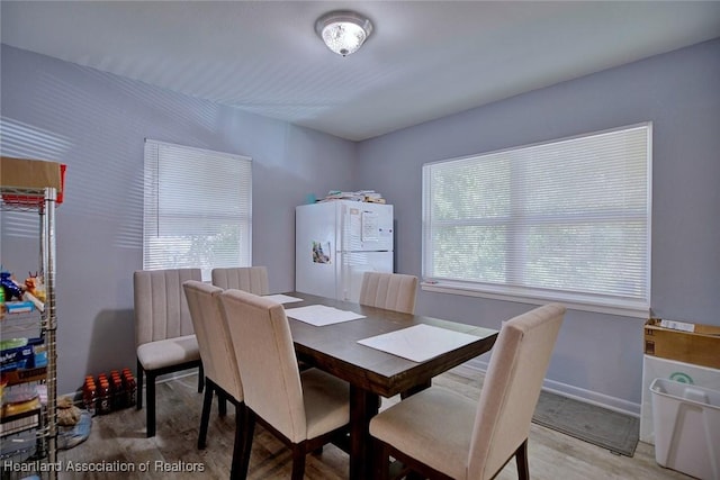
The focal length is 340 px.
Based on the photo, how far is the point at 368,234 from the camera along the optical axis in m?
3.49

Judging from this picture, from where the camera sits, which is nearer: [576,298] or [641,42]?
[641,42]

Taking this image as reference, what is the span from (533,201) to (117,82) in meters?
3.43

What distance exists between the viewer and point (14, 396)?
4.55 ft

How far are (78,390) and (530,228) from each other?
3680mm

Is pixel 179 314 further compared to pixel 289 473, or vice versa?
pixel 179 314

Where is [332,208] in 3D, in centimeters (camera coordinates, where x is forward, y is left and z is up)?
(329, 26, 30)

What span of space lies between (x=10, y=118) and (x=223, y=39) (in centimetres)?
148

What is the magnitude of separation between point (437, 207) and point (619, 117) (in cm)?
163

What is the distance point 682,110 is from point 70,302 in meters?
4.31

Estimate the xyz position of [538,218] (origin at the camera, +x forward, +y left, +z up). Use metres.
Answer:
(2.86, -1.48, 0.18)

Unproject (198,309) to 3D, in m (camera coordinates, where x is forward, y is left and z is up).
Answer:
(1.76, 0.82, -0.36)

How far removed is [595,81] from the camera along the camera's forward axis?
255 cm

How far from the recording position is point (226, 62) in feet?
7.90

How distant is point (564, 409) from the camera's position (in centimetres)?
244

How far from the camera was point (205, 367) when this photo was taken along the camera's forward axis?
6.42 feet

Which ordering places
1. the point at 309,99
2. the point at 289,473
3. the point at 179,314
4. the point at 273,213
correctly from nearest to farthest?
1. the point at 289,473
2. the point at 179,314
3. the point at 309,99
4. the point at 273,213

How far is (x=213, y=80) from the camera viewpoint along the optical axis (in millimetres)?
2682

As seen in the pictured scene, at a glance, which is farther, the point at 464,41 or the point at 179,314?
the point at 179,314

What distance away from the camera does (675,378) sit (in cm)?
199

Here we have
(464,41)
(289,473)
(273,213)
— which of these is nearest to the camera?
(289,473)

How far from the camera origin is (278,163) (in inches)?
142

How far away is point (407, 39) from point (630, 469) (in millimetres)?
2707
